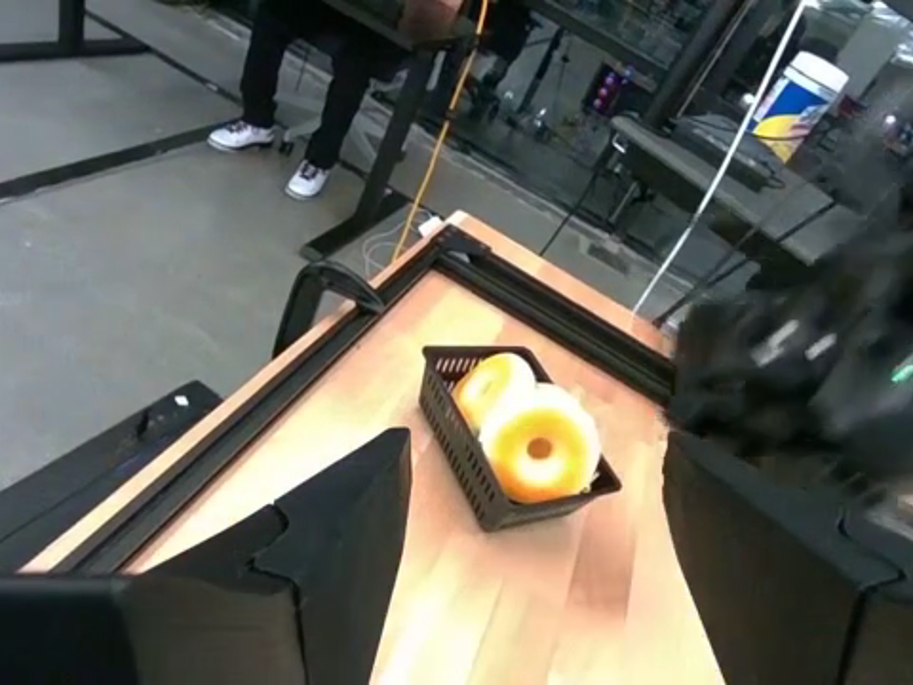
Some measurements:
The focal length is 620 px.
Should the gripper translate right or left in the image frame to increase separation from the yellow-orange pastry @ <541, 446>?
left
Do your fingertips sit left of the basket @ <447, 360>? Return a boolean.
false
